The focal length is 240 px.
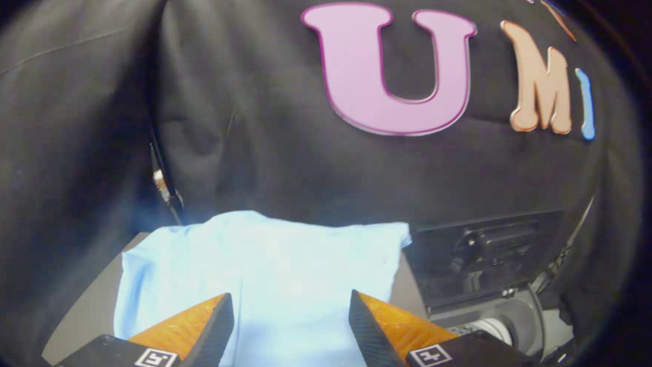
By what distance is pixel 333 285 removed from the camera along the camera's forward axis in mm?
215

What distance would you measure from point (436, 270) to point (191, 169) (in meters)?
0.467

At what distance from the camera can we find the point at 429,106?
1.342 feet

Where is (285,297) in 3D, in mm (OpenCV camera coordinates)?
(-35, 121, 199)

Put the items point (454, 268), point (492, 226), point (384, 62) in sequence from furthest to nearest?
point (384, 62) → point (454, 268) → point (492, 226)

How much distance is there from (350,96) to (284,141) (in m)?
0.158

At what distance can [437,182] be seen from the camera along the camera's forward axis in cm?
48.5

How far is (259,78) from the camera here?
0.392 meters

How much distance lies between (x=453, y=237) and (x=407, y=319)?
0.806ft

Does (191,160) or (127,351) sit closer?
(127,351)

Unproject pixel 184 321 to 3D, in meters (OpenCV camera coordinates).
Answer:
(-0.068, 0.078, 0.086)

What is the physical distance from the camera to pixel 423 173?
477mm

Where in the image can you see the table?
[87,312]

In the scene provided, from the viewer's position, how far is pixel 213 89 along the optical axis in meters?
0.364

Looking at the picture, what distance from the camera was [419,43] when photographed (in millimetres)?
349

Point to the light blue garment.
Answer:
(267, 274)

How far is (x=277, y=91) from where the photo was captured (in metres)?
0.407

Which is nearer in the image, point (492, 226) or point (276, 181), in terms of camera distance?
point (492, 226)

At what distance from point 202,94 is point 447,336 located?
1.524 ft
